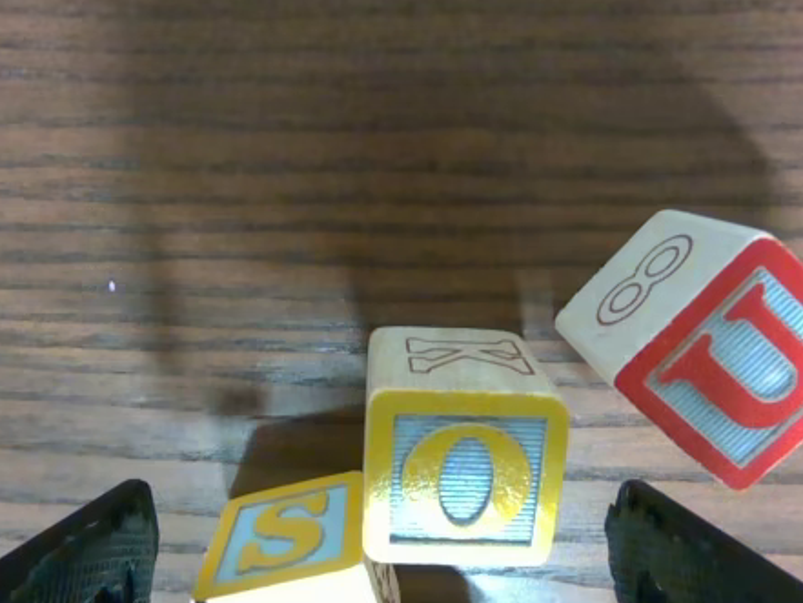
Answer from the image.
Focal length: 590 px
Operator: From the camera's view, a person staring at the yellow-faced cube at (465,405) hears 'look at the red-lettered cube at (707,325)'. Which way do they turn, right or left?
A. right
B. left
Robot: A. right
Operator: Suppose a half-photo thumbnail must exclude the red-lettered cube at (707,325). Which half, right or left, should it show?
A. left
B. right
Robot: A. left
